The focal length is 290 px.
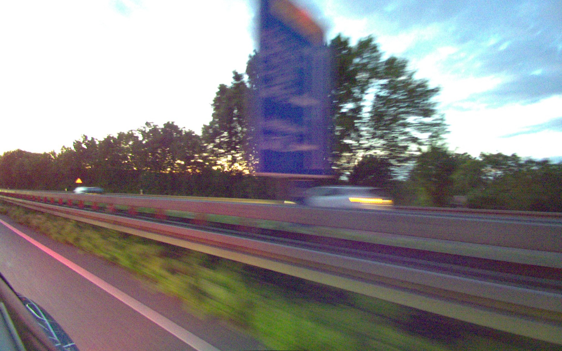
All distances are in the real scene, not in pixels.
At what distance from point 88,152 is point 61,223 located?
52672mm

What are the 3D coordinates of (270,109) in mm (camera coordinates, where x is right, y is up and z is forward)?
(-99, 1021, 4711)

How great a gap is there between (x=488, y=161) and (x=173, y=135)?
165 ft

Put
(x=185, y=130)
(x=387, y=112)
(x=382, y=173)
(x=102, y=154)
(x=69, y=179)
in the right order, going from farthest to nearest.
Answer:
(x=69, y=179), (x=102, y=154), (x=185, y=130), (x=382, y=173), (x=387, y=112)

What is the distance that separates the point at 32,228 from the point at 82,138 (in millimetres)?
52546

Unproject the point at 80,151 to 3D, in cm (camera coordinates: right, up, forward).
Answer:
(-3446, 384, 5133)

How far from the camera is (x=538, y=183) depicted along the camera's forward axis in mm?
21380

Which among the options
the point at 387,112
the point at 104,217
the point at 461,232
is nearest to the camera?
the point at 104,217

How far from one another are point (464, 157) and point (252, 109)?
27051mm

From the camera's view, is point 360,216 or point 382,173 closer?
point 360,216

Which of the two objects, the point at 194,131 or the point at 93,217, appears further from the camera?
the point at 194,131

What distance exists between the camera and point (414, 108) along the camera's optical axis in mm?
18433

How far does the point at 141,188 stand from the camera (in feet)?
130

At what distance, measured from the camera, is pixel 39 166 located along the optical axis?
71.1m

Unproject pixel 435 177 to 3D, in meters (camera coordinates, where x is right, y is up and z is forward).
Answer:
(14.37, -0.31, 26.43)

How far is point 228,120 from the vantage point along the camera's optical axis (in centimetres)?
2301

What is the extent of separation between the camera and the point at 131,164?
43662 millimetres

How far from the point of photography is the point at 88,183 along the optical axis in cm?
5306

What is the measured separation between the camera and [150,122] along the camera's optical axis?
3731cm

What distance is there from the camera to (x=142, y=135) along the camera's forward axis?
3703 cm

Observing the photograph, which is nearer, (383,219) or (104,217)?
(104,217)

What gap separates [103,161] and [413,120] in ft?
147

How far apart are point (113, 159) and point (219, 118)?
85.7 ft
